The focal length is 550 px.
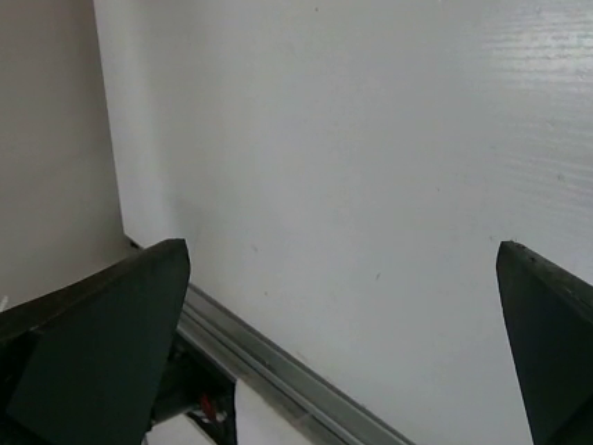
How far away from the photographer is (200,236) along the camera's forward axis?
1.940 feet

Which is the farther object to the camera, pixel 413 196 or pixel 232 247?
pixel 232 247

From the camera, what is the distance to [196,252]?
1.998 feet

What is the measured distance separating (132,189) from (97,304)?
0.68m

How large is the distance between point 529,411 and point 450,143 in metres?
0.18

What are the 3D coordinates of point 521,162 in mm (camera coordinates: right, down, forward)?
(105, -28, 243)

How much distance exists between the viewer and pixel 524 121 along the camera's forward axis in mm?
237

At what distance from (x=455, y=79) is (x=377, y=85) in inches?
2.33

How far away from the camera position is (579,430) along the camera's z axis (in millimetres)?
90

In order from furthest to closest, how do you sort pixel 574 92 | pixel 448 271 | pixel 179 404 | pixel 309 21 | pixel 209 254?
1. pixel 179 404
2. pixel 209 254
3. pixel 309 21
4. pixel 448 271
5. pixel 574 92

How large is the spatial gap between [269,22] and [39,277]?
1.963ft

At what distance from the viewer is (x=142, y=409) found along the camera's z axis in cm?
12.7

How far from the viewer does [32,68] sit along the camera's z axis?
2.487ft

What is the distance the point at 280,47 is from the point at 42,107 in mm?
511

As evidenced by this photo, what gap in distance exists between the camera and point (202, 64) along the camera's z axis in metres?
0.50

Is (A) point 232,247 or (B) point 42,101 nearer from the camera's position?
(A) point 232,247

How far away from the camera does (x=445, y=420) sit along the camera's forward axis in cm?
32.8

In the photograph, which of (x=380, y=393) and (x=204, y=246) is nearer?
(x=380, y=393)

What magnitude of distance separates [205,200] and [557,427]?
18.97 inches

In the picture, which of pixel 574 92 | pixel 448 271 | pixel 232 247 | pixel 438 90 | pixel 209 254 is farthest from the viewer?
pixel 209 254

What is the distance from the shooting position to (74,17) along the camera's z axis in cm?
76.6

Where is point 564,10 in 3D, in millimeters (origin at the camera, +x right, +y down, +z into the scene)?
(111, -88, 209)

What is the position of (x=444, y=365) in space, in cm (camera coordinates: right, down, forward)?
(8.7, 8.4, 31.8)
